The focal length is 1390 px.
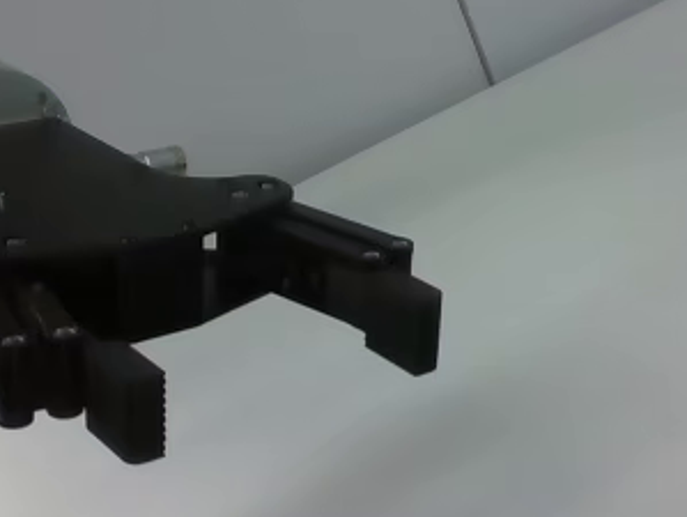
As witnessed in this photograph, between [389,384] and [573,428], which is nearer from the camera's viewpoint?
[573,428]

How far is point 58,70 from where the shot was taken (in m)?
0.819

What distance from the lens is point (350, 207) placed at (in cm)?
79.3

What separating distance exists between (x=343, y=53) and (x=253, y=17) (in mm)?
63

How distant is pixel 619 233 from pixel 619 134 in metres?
0.113

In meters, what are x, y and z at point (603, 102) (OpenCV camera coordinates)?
(0.145, -0.087, 0.778)

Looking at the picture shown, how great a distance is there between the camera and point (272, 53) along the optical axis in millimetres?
852

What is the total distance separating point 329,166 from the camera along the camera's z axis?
2.884 feet

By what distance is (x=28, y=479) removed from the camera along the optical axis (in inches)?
25.86

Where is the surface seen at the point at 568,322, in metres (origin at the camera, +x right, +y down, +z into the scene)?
(0.093, 0.026, 0.583)

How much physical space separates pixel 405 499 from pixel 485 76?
434mm

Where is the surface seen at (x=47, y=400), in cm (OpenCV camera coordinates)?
(-6.4, 3.1, 30.0)

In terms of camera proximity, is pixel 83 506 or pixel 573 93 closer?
pixel 83 506

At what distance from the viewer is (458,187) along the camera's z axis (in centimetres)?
75.7

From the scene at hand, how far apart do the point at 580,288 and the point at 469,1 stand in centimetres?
32.4

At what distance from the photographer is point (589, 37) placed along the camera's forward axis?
2.951 ft

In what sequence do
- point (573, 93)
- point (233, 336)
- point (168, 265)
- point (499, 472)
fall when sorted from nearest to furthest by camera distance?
point (168, 265), point (499, 472), point (233, 336), point (573, 93)

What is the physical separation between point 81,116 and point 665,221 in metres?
0.370

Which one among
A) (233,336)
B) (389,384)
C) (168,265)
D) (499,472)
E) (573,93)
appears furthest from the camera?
(573,93)

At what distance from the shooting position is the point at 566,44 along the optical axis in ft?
2.946

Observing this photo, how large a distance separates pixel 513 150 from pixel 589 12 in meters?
0.173

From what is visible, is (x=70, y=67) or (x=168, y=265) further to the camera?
(x=70, y=67)

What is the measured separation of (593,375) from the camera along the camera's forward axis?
0.540 meters
